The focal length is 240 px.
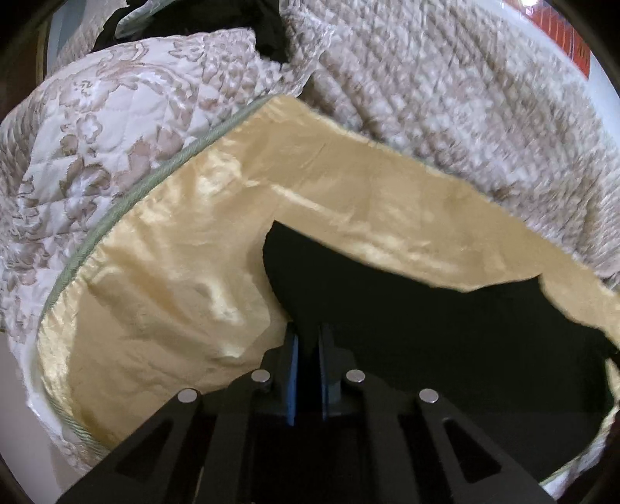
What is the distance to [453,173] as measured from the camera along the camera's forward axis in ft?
1.25

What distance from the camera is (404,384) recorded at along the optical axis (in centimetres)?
11.8

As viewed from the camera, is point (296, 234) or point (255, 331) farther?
point (296, 234)

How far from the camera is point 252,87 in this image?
256mm

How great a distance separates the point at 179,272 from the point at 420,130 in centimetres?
44.4

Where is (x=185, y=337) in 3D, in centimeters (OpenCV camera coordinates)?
(-6.4, 3.8, 11.1)

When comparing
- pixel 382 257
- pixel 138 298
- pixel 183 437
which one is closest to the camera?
pixel 183 437

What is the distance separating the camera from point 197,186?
0.18 metres

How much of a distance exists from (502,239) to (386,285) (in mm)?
269

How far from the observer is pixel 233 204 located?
181 mm

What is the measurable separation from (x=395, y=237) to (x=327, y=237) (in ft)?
0.24

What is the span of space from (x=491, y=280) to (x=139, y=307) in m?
0.31

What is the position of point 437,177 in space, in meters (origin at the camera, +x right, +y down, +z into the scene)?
(0.225, -0.153, 0.347)

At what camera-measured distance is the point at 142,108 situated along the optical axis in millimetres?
124

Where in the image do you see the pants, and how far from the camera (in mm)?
[387, 310], 149 mm

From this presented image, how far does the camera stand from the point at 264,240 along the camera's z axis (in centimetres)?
16.8

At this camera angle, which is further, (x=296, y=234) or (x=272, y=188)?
(x=272, y=188)

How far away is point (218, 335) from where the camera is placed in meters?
0.12
